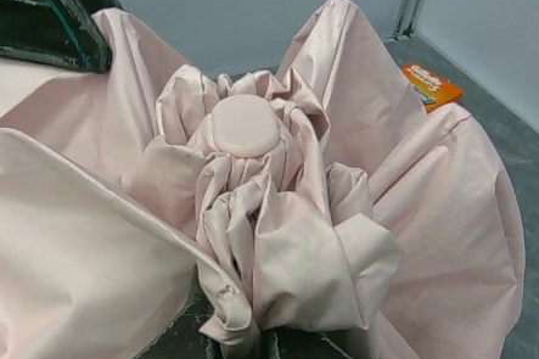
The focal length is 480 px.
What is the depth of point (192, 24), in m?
0.760
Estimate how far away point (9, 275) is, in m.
0.146
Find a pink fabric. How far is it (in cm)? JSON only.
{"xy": [46, 205], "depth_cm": 14.5}
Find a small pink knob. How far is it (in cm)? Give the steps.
Position in the image: (246, 125)
Endpoints: (212, 126), (279, 126)
Size in the image = 279 − 212 = 67 px
True size ≈ 1.5 cm
Distance = focal length × true size / size in the image = 480 × 1.5 / 67 = 10.7 cm
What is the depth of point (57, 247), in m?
0.140
